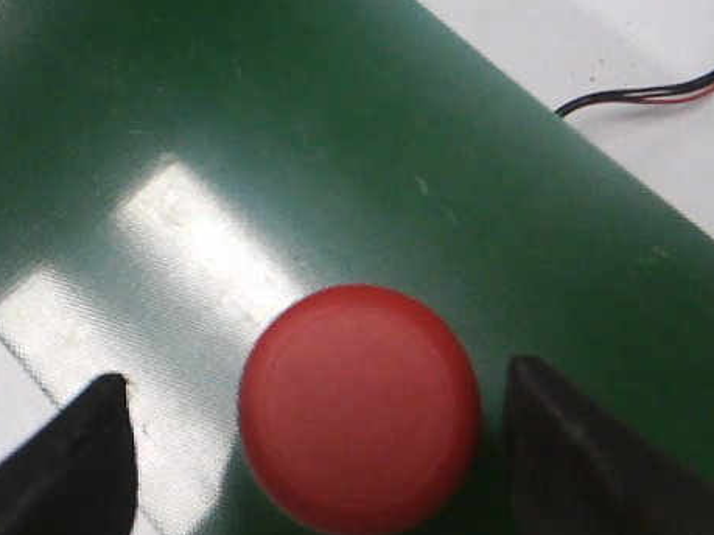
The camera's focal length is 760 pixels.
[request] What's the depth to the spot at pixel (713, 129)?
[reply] It's about 28.0 cm away.
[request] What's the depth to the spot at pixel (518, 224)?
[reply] It's about 20.4 cm away.
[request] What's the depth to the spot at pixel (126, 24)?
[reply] It's about 22.5 cm away.
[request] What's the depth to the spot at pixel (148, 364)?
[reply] It's about 20.1 cm away.
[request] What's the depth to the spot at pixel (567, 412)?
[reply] It's about 9.9 cm away.
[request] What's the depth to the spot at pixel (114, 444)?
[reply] It's about 10.4 cm away.
